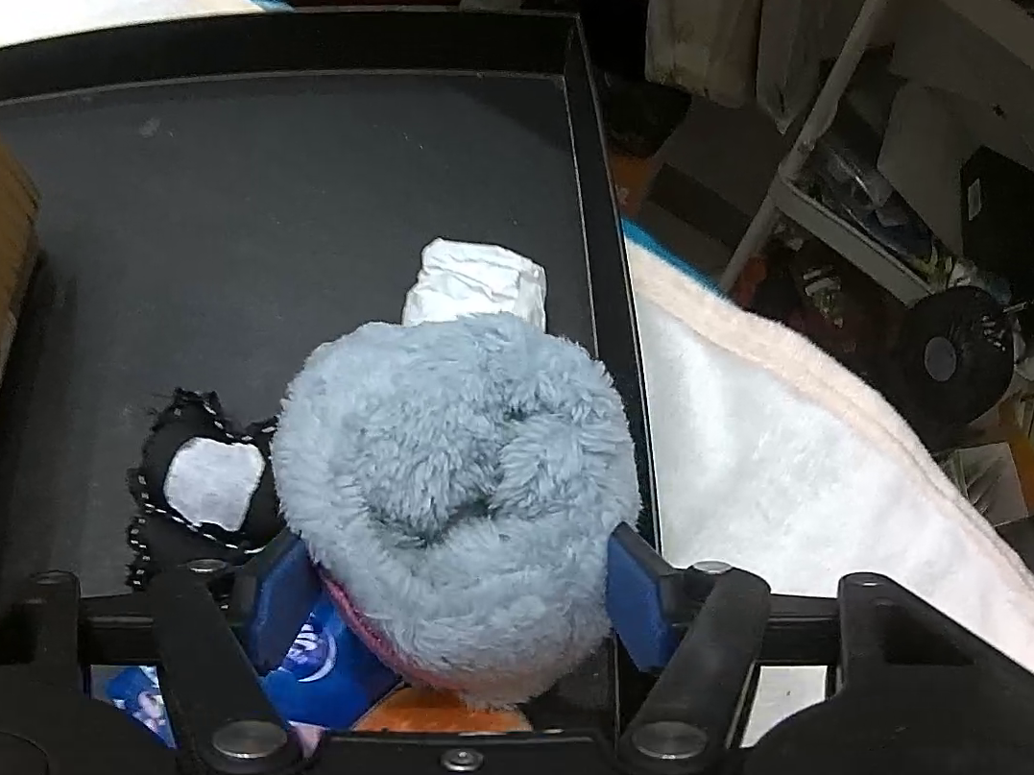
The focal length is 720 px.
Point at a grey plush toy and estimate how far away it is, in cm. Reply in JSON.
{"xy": [458, 468], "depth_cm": 12.4}
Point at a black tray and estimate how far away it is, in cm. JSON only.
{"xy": [290, 45], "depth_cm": 28.5}
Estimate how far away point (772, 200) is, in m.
0.567
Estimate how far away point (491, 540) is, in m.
0.121
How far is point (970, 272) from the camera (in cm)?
49.3
